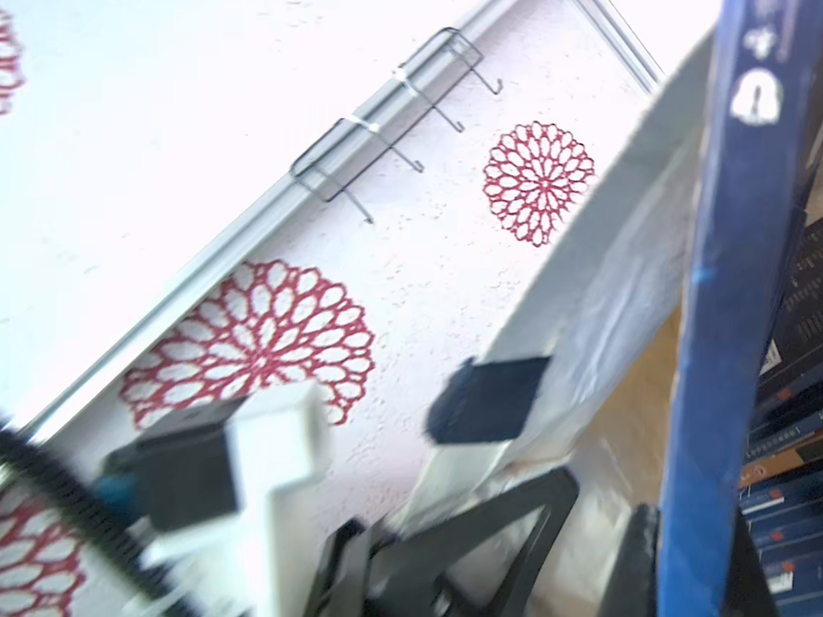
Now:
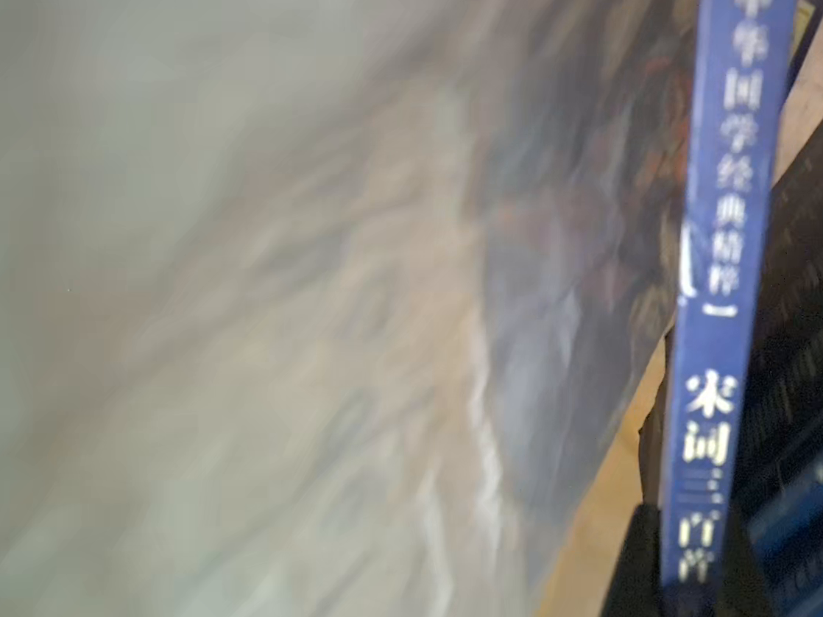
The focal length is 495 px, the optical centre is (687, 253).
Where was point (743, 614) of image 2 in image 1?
on the gripper
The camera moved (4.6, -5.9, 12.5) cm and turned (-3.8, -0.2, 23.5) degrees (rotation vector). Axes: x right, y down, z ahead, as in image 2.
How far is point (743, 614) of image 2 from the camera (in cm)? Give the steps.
Match in image 1: it moves with the camera, so can't triangulate
Estimated depth ≈ 6.8 cm
